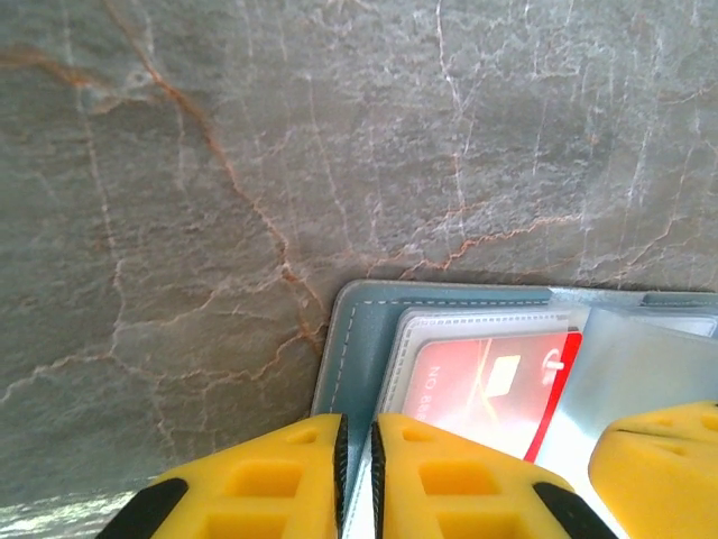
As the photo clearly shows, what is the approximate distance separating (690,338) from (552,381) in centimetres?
3.3

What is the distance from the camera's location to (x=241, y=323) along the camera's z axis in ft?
0.260

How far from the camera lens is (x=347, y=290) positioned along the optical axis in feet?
0.281

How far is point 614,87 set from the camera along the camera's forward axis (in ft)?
0.321

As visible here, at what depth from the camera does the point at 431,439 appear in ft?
0.254

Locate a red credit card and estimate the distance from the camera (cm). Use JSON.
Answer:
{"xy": [494, 382], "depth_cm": 10.5}

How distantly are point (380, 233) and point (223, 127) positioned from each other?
34mm

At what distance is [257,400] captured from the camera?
8.7cm

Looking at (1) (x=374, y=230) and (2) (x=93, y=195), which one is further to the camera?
(1) (x=374, y=230)

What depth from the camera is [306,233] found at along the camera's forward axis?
0.257 ft

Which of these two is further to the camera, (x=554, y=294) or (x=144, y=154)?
(x=554, y=294)

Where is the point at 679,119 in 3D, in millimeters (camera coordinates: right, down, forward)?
(84, -39, 112)

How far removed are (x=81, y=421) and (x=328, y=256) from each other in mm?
50

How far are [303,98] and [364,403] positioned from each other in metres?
0.062

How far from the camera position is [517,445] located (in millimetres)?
118

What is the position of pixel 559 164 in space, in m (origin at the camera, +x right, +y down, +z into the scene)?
(0.047, -0.024, 0.099)

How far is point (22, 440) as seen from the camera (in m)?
0.070

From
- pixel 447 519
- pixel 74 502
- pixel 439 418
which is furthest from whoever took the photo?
pixel 439 418
